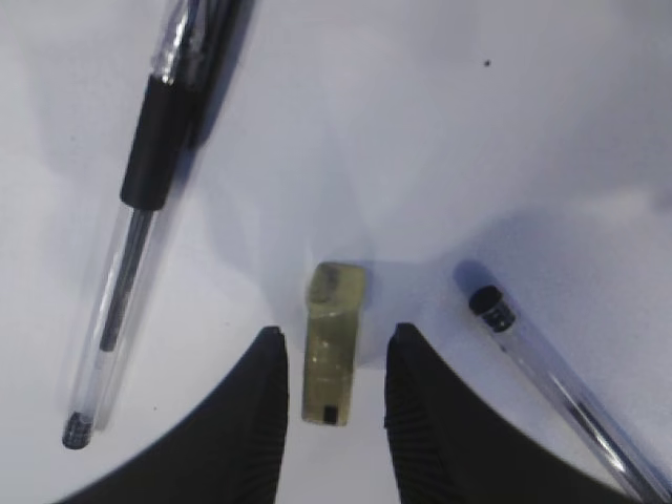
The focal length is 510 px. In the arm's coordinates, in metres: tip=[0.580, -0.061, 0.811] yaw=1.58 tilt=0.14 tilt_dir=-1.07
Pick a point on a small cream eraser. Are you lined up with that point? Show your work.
Small cream eraser: pixel (334, 347)
Going straight down, the gripper lands at: (333, 340)
Error right in the picture ≈ 0.001 m
Error up in the picture ≈ 0.003 m
Picture right, in the arm's axes = (cos(yaw), sin(yaw)) = (cos(1.58), sin(1.58)) = (-0.009, 1.000)
Picture up, in the arm's axes = (-sin(yaw), cos(yaw)) = (-1.000, -0.009)
Move = error right * picture right + error up * picture up = 0.001 * (-0.009, 1.000) + 0.003 * (-1.000, -0.009) = (-0.003, 0.001) m
Target = tip + move = (0.580, -0.061) + (-0.003, 0.001) = (0.577, -0.060) m
Distance to move = sqrt((-0.003)^2 + 0.001^2) = 0.003 m
Lined up (within 0.02 m)? 0.003 < 0.02, so yes
